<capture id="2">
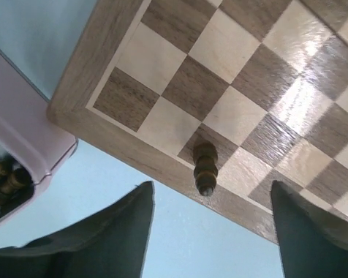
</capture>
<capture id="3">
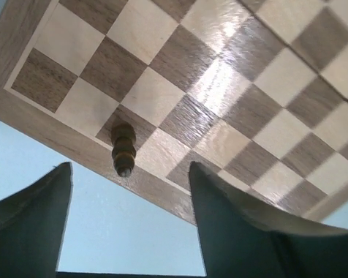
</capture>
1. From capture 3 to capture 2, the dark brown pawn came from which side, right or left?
left
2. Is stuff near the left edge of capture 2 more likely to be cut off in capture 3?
yes
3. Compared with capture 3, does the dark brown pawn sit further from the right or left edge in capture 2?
left
